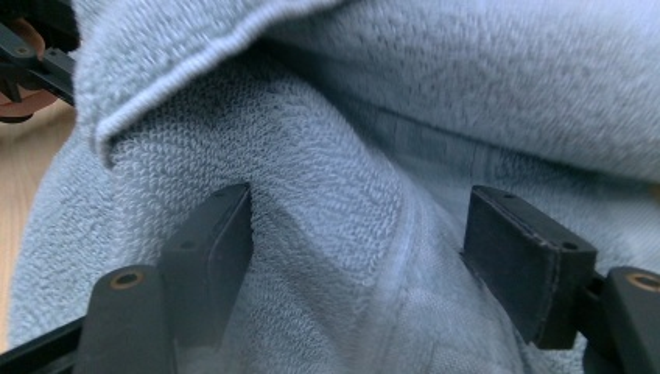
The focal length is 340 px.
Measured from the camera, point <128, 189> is 8.5cm away.
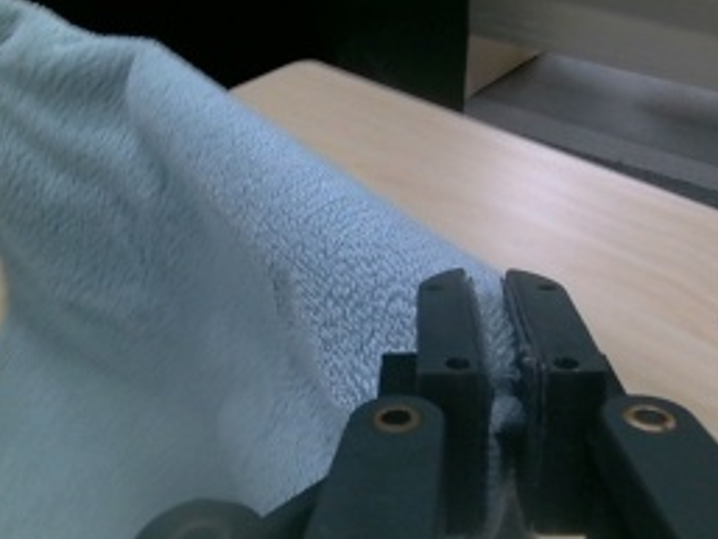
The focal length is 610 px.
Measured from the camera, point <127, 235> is 25.3cm away.
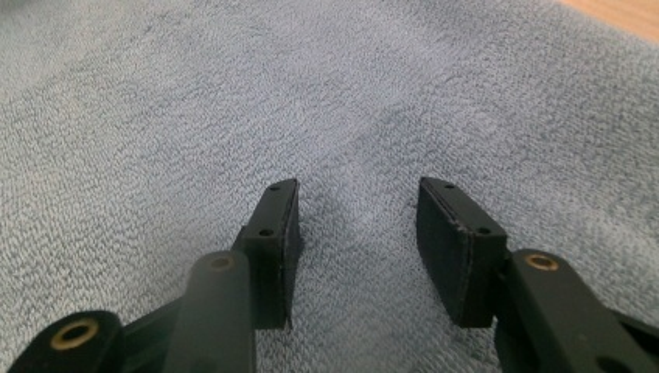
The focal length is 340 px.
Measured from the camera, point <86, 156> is 17.0cm away.
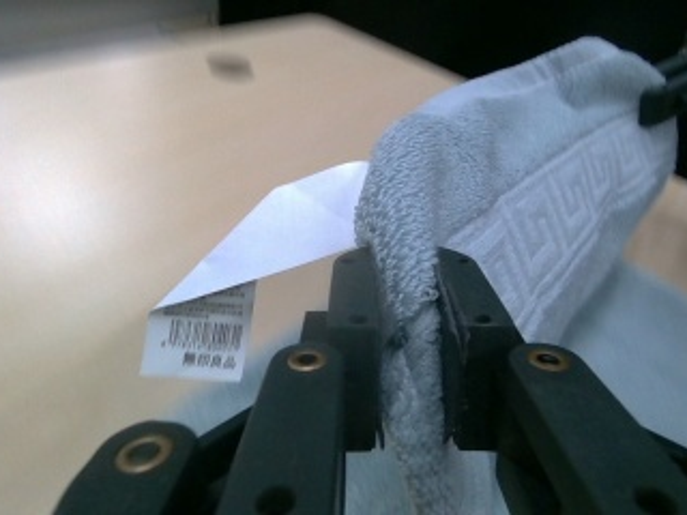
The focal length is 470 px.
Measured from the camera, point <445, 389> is 8.5cm away.
